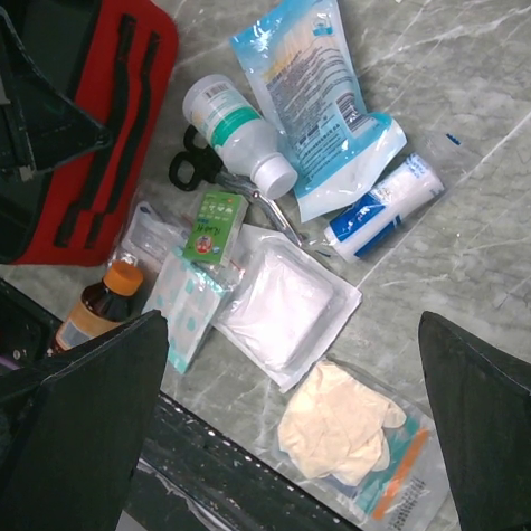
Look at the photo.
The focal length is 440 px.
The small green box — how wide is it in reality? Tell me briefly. I'd estimate 3.5 centimeters.
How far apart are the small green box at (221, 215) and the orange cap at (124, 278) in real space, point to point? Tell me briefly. About 10.4 centimeters.
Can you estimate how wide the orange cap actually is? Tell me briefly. Looks like 2.8 centimeters.
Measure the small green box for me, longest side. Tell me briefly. Around 5.7 centimeters, longest side.
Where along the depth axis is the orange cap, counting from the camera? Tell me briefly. Roughly 36.9 centimeters.
